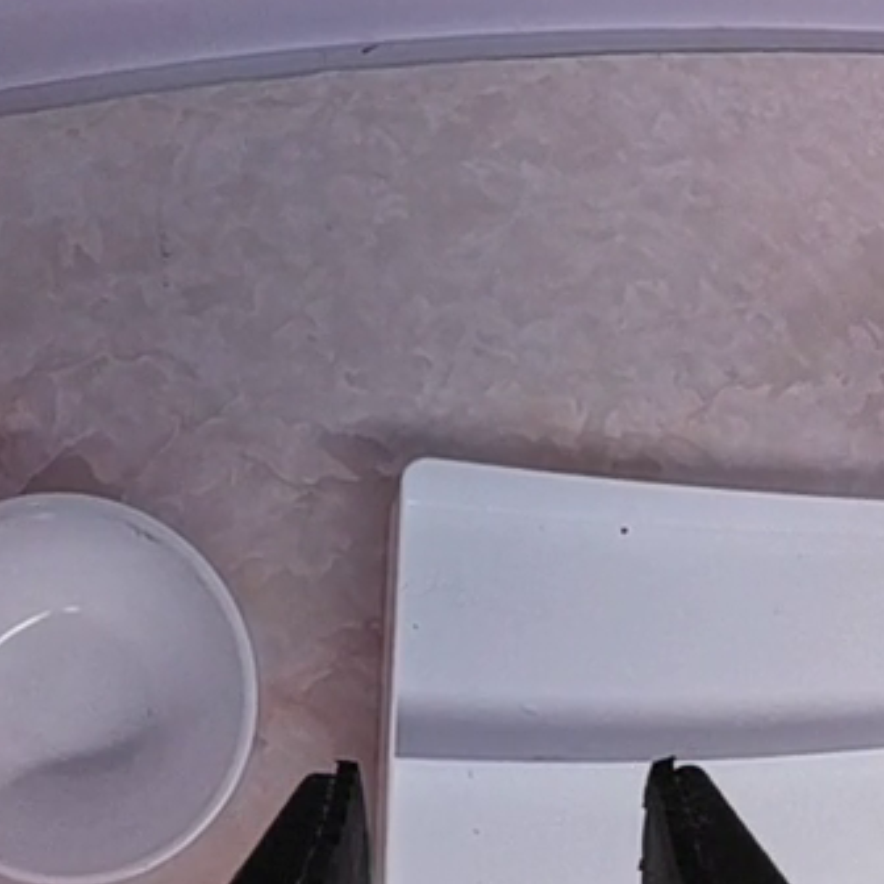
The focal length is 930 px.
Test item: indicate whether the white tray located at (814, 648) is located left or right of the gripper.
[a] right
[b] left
[a]
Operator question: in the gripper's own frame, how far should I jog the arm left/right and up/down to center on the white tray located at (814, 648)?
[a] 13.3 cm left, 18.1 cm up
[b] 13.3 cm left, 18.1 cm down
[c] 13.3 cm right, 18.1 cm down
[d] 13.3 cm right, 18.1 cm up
[c]
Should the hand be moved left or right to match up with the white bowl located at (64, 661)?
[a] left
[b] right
[a]
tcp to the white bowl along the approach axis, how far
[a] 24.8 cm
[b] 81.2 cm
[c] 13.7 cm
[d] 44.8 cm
[c]
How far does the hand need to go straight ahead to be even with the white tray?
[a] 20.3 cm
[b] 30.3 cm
[a]
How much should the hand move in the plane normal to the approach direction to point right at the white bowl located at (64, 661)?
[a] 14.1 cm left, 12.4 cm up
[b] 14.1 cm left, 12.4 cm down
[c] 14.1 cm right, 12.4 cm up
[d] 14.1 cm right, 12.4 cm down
[b]
